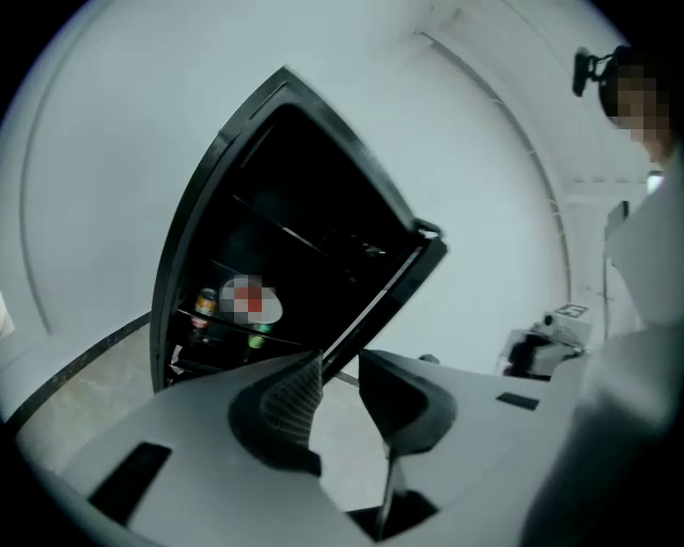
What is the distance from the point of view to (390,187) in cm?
23.5

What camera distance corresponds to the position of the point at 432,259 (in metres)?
0.295

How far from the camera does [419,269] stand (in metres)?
0.299

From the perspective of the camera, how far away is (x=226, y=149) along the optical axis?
0.122 metres

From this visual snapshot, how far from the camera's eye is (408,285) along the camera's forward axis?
0.308 metres

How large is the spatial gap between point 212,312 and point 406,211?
0.563 meters

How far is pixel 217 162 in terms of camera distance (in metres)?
0.126

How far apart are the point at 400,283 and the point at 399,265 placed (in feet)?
0.122

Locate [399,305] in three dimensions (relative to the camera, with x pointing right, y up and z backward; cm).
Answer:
(11.6, -6.6, -31.7)

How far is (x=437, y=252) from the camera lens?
11.47 inches

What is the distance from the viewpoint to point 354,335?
0.336 m

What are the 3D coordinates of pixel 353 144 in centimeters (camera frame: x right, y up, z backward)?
(1.5, 17.3, -18.4)

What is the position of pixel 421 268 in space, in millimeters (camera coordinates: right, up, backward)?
(156, 8, -299)

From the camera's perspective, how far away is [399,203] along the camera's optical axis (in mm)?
258
